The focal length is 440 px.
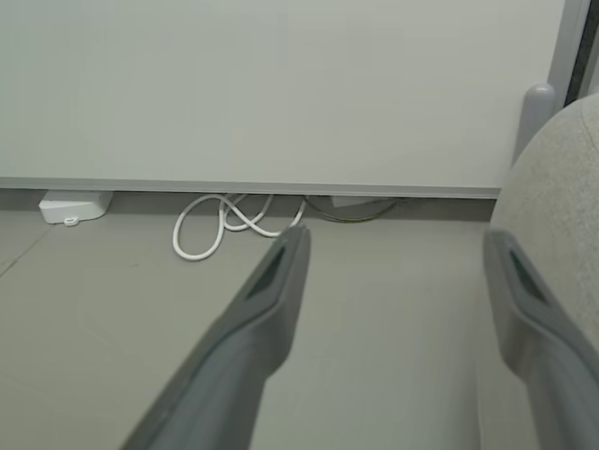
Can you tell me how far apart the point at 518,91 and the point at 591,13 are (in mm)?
122

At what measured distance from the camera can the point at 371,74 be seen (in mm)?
556

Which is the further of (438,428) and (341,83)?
(341,83)

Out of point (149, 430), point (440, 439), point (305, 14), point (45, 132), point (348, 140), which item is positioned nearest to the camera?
point (149, 430)

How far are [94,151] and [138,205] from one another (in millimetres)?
134

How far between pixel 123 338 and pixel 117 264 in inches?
5.81

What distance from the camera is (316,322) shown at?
22.70 inches

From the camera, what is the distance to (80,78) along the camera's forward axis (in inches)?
25.56

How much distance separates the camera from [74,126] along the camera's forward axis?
0.70m

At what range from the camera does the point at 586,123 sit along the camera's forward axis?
0.24 metres

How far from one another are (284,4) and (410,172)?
277mm

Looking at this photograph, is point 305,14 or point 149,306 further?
point 149,306

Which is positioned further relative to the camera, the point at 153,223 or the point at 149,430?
the point at 153,223

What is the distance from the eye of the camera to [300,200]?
30.79 inches

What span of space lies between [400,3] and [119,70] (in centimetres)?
37.4

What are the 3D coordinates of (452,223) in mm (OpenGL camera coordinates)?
(248, 2, -693)

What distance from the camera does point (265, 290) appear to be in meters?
0.09

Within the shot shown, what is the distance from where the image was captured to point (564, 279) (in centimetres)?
19.0

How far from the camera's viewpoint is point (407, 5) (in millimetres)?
495

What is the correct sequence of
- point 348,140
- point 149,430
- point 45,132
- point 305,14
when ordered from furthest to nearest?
point 45,132
point 348,140
point 305,14
point 149,430

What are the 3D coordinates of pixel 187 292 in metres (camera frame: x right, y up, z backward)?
(-0.149, -0.093, -0.651)

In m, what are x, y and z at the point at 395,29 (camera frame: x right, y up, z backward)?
(0.113, 0.236, -0.515)

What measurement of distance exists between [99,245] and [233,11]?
0.42 m
